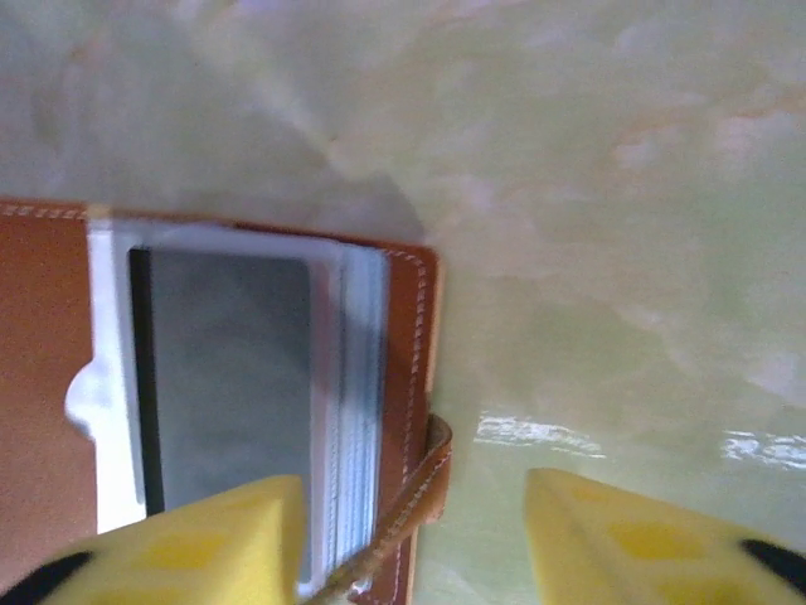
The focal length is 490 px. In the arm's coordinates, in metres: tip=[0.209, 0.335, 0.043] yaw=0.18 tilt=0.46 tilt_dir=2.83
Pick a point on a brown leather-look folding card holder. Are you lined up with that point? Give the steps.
Brown leather-look folding card holder: pixel (222, 353)
Going straight down, the gripper lands at: (465, 424)
Error right in the image ≈ -0.058 m
Error up in the image ≈ 0.018 m
Image right, in the arm's axes = (cos(yaw), sin(yaw)) = (cos(0.18), sin(0.18)) = (0.984, 0.179)
Image up, in the arm's axes = (-sin(yaw), cos(yaw)) = (-0.179, 0.984)
Move = error right * image right + error up * image up = -0.058 * (0.984, 0.179) + 0.018 * (-0.179, 0.984) = (-0.060, 0.007) m
New position = tip + move = (0.209, 0.335) + (-0.060, 0.007) = (0.149, 0.342) m
Length of the move = sqrt((-0.060)^2 + 0.007^2) = 0.060 m
Lined up (within 0.02 m)? 0.060 >= 0.02, so no
